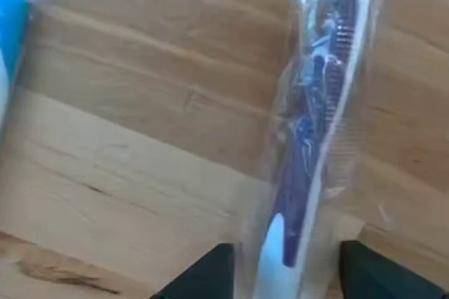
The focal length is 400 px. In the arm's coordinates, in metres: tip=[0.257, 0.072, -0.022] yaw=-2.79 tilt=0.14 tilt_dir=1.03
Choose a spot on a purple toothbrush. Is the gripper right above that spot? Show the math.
Purple toothbrush: pixel (308, 175)
Going straight down, the gripper lands at: (295, 255)
Error right in the image ≈ 0.001 m
Error up in the image ≈ 0.027 m
Image right, in the arm's axes = (cos(yaw), sin(yaw)) = (cos(-2.79), sin(-2.79)) = (-0.939, -0.344)
Image up, in the arm's axes = (-sin(yaw), cos(yaw)) = (0.344, -0.939)
Move = error right × image right + error up × image up = 0.001 × (-0.939, -0.344) + 0.027 × (0.344, -0.939) = (0.008, -0.026) m
Target = tip + move = (0.257, 0.072) + (0.008, -0.026) = (0.265, 0.046) m
Distance to move = √(0.008² + (-0.026)²) = 0.027 m
Lined up (within 0.02 m)? 0.027 ≥ 0.02, so no
